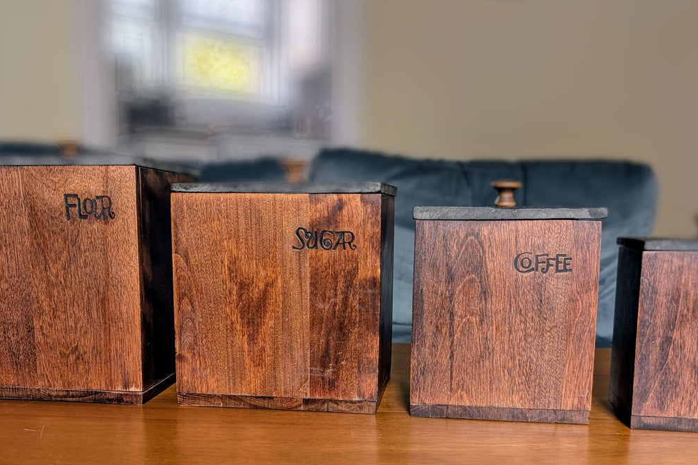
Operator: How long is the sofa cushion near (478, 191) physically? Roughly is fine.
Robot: It measures roughly 59 cm.
